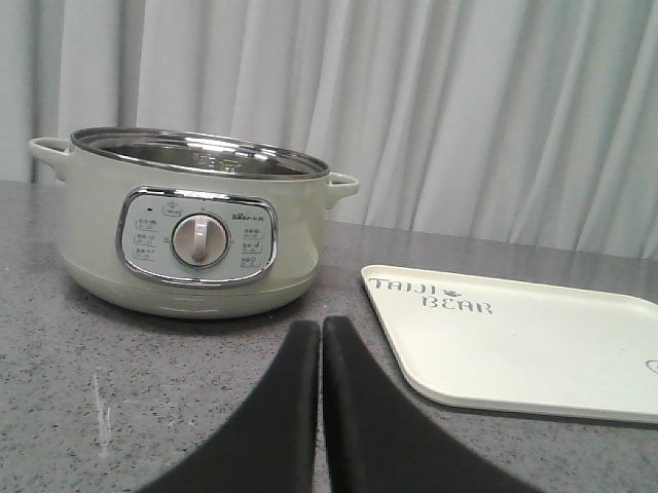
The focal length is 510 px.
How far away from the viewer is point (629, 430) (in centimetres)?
37.2

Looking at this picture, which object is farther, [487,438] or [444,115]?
[444,115]

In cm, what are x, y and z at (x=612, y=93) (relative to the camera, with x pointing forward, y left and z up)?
(85.8, -49.9, 21.7)

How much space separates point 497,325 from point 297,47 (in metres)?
0.52

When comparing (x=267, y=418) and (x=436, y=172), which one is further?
(x=436, y=172)

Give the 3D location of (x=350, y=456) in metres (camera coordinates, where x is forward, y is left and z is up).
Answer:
(0.066, -0.005, -0.030)

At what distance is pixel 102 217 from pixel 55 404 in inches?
5.58

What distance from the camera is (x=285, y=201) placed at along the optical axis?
1.352ft

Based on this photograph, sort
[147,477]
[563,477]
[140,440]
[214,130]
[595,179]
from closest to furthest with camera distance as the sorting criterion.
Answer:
[147,477], [140,440], [563,477], [214,130], [595,179]

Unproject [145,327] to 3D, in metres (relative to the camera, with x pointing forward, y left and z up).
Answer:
(0.412, 0.136, -0.084)

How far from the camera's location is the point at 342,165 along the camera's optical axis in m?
0.85

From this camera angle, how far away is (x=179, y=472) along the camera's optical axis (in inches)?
2.44

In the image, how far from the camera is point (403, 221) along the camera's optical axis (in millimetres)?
881

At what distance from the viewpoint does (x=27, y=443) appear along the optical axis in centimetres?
27.4

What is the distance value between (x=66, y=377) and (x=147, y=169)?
0.15 metres

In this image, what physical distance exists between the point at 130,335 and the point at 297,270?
0.474 feet

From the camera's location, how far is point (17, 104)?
77.5 centimetres

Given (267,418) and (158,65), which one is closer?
(267,418)

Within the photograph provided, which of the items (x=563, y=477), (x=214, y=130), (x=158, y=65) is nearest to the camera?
(x=563, y=477)

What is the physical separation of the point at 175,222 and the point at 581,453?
0.32 metres

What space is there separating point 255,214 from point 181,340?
0.12 meters

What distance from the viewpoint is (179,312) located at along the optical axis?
0.40m

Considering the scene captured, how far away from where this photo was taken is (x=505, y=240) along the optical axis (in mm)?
905
